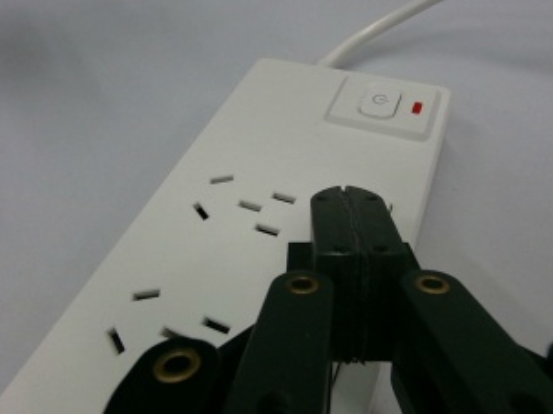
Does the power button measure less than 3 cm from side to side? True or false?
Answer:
true
